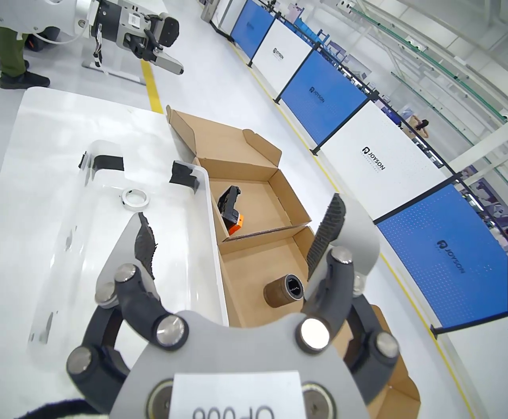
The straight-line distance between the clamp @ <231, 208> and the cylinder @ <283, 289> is 193 millimetres.
